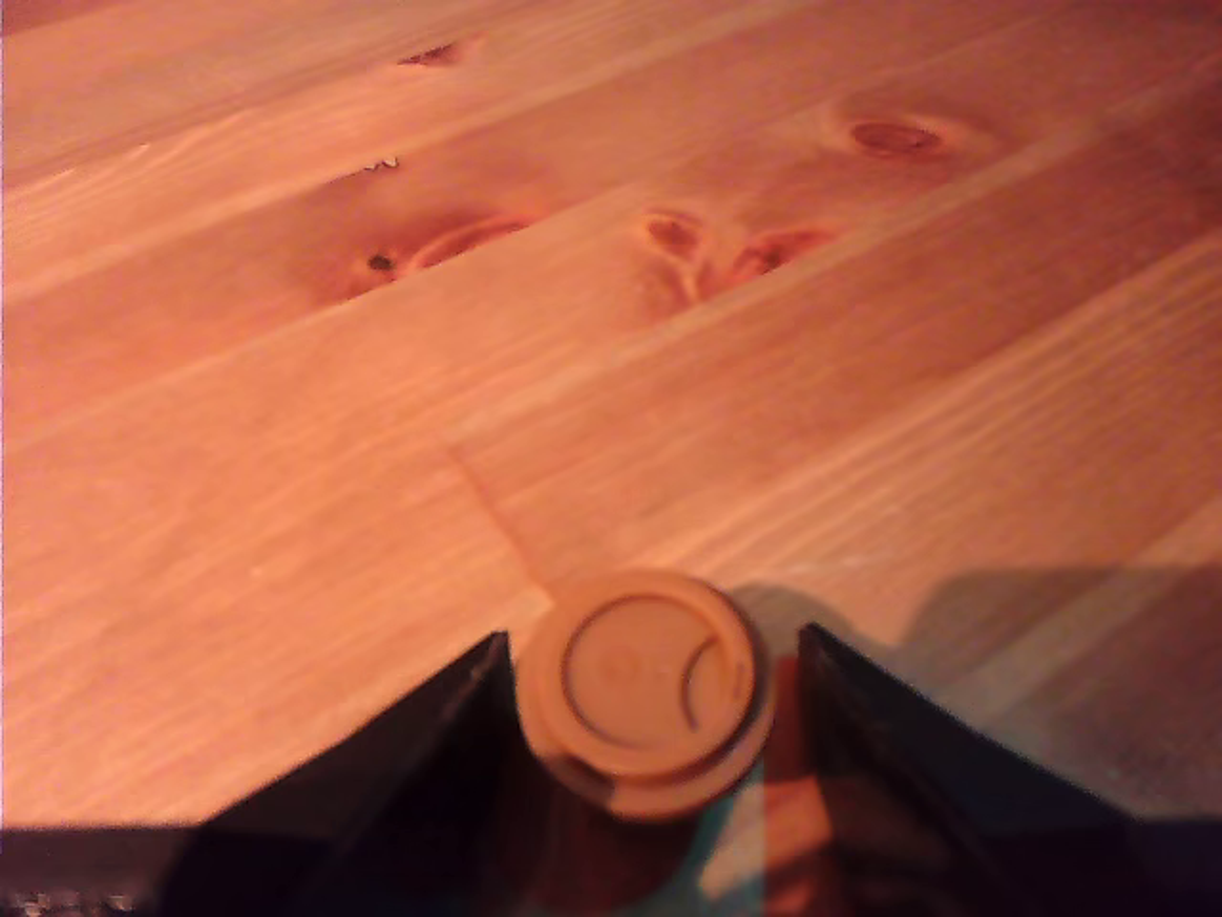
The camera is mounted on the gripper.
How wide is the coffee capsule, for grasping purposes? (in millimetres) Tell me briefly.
The breadth of the coffee capsule is about 31 mm.
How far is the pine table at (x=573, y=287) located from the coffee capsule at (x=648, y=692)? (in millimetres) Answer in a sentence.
The distance separating the pine table and the coffee capsule is roughly 114 mm.
